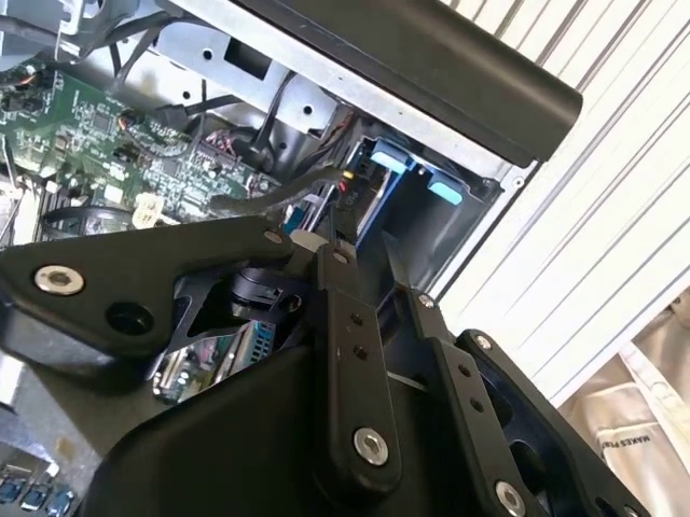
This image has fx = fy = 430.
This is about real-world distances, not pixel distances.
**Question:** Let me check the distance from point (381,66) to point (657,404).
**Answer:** The straight-line distance between point (381,66) and point (657,404) is 58.8cm.

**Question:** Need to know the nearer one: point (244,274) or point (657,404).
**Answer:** Checking point (244,274) against point (657,404), the one with less depth is point (244,274).

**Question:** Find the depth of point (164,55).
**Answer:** The estimated depth of point (164,55) from the camera is 23.0cm.

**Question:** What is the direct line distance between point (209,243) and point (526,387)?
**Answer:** Going straight from point (209,243) to point (526,387) covers 8.2cm.

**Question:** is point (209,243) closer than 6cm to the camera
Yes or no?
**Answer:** no

